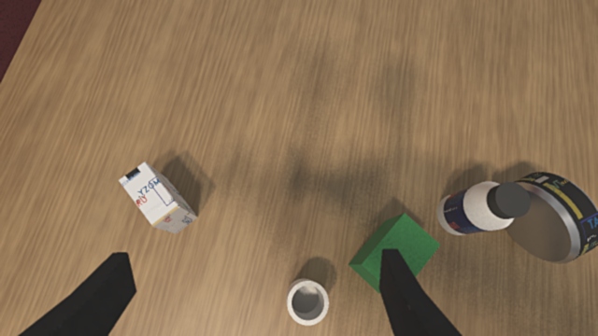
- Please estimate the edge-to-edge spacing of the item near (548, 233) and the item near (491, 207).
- about 0.017 m
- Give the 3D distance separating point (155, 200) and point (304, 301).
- about 0.169 m
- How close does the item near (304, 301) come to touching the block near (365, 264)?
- about 0.038 m
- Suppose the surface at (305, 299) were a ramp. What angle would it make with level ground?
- about 0°
